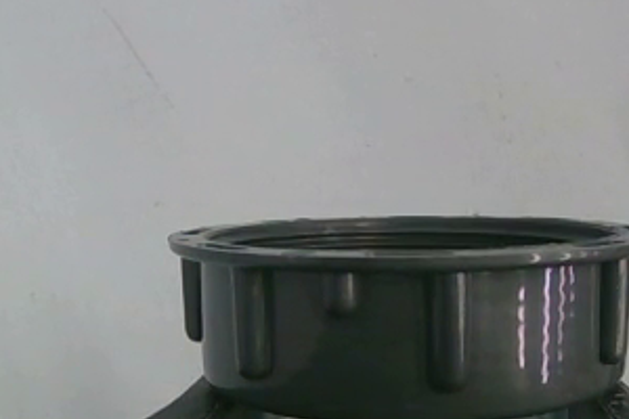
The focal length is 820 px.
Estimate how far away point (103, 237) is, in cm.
35.4
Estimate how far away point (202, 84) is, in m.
0.406
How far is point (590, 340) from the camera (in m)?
0.111
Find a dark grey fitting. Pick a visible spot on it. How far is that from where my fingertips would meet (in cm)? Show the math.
Where the fingertips would meet: at (411, 336), depth ≈ 14.9 cm
Dark grey fitting: at (353, 321), depth ≈ 10.0 cm
Ahead = object depth - fingertip depth = 10.0 - 14.9 = -4.9 cm
Right of the fingertips ≈ -0.6 cm
Down from the fingertips ≈ -0.8 cm
Total distance = √(ahead² + right² + down²) = √((-4.9)² + (-0.6)² + (-0.8)²) = 5.0 cm
